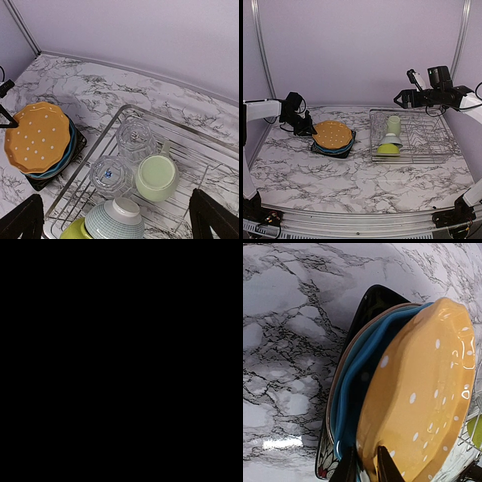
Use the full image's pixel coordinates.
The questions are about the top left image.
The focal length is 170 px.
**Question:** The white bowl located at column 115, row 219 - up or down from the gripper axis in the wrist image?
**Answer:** Down

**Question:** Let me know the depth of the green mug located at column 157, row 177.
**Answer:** ~23.8 centimetres

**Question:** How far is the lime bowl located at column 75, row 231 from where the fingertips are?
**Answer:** ~20.8 centimetres

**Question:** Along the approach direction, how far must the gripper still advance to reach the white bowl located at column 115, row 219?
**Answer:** ~8.1 centimetres

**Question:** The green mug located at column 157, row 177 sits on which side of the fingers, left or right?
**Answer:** Right

